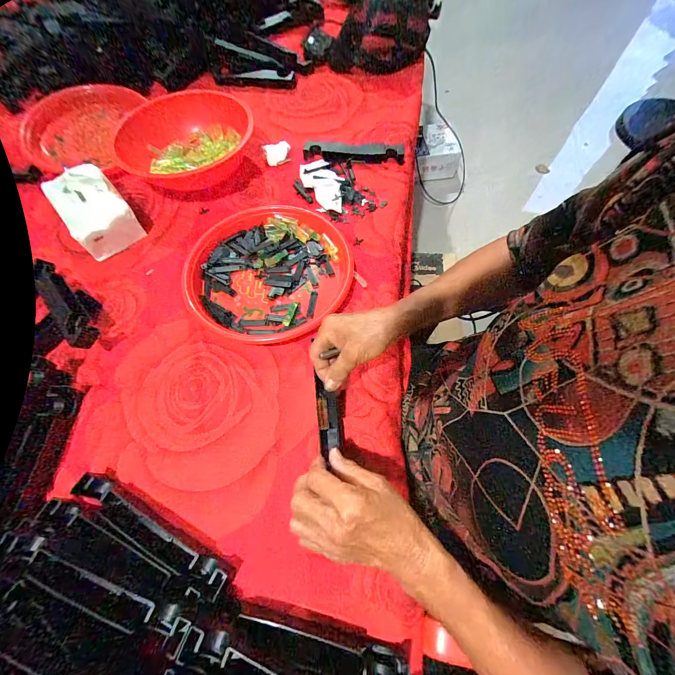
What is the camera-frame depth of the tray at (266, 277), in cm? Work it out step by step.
Edges: (182, 272), (354, 272)
True size across the view ~ 27.3 cm
Size in pixels = 354 - 182 = 172 px
Focal length ~ 300 px
Depth = focal length * true size / size in pixels = 300 * 27.3 / 172 = 47.6 cm
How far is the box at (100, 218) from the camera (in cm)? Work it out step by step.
Edges: (65, 168), (119, 253)
True size across the view ~ 17.0 cm
Size in pixels = sqrt((119 - 65)**2 + (253 - 168)**2) = 101 px
Depth = focal length * true size / size in pixels = 300 * 17.0 / 101 = 50.5 cm
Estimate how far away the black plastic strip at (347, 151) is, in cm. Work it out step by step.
Edges: (303, 152), (404, 155)
True size across the view ~ 19.4 cm
Size in pixels = sqrt((404 - 303)**2 + (155 - 152)**2) = 101 px
Depth = focal length * true size / size in pixels = 300 * 19.4 / 101 = 57.6 cm
